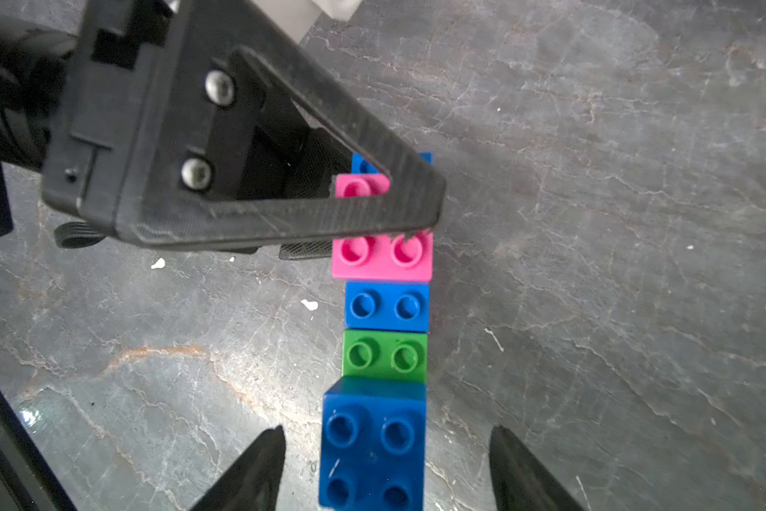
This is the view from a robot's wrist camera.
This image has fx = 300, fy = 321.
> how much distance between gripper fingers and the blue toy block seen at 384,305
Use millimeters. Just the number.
41
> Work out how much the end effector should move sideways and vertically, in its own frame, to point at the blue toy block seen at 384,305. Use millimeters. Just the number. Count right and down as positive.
[-2, -32]
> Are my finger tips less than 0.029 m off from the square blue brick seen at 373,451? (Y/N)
Y
